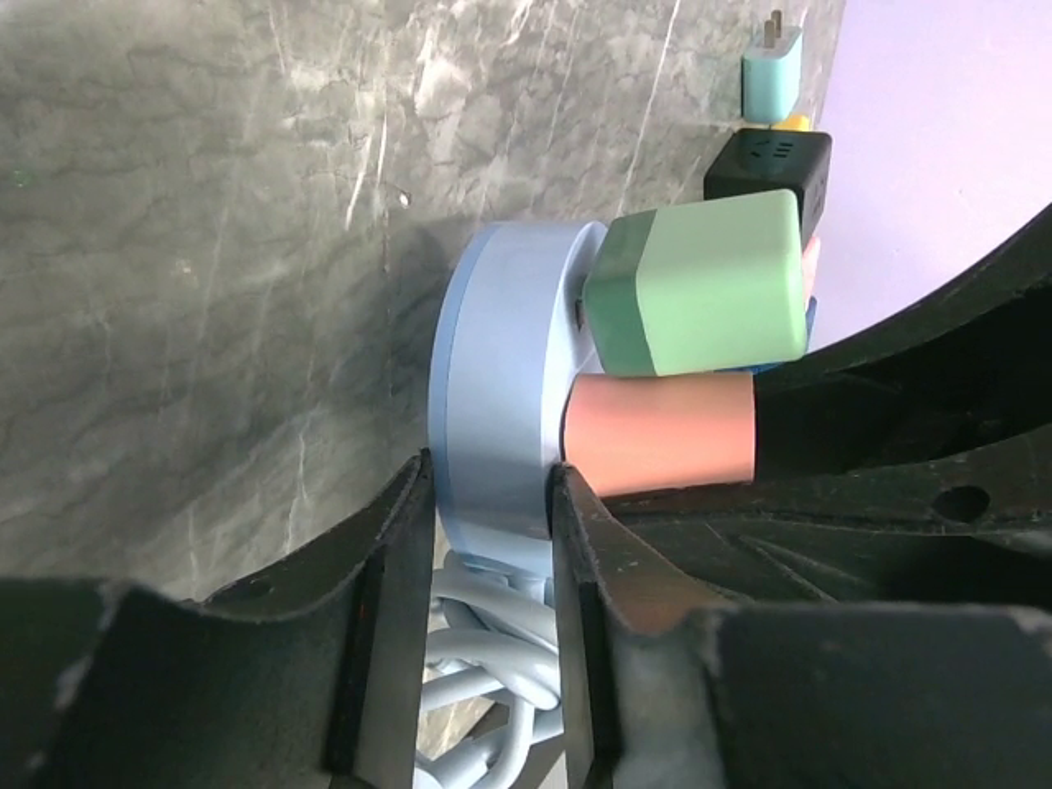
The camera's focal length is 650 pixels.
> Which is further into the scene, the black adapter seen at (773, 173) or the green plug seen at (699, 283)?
The more distant is the black adapter.
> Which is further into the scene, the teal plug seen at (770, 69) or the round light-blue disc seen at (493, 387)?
The more distant is the teal plug.
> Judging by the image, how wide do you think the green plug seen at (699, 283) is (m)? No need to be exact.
Best guess: 0.04 meters.
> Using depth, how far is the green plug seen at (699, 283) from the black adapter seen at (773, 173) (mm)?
The distance is about 282 millimeters.
